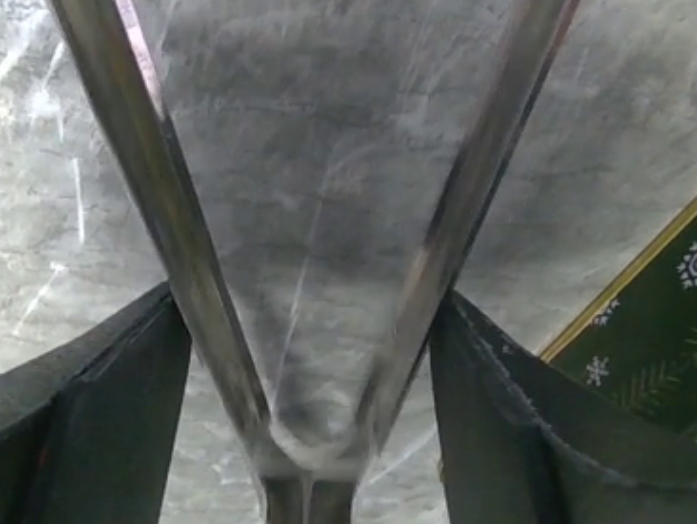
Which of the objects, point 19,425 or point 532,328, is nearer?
point 19,425

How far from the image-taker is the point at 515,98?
0.138 metres

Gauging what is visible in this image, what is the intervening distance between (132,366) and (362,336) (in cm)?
7.3

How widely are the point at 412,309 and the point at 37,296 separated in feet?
0.270

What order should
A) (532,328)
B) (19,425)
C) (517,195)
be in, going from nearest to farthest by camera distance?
(19,425), (517,195), (532,328)

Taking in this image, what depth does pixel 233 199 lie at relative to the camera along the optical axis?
148 millimetres

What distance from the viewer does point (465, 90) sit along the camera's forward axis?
0.446 feet

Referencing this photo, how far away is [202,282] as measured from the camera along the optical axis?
6.21 inches

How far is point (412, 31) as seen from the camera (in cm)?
12.8

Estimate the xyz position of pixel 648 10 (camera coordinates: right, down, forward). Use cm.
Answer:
(5.3, -4.4, 12.8)

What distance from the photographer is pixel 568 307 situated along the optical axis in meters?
0.173

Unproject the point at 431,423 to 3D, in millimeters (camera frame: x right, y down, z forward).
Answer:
(21, 42, 196)

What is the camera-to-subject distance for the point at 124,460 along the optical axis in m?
0.109

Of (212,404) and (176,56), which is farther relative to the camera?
(212,404)

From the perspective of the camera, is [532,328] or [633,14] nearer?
[633,14]

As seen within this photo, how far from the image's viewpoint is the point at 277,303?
0.547 ft

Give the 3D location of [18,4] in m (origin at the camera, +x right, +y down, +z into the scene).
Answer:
(-0.055, -0.043, 0.121)

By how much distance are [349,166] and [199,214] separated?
0.105 feet

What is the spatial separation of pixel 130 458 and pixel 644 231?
0.113 metres

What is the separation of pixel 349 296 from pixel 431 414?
0.046 meters

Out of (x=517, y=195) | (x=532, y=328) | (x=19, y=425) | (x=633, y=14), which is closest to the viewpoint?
(x=19, y=425)

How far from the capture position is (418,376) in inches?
7.26

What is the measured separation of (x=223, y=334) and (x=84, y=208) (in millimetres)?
41
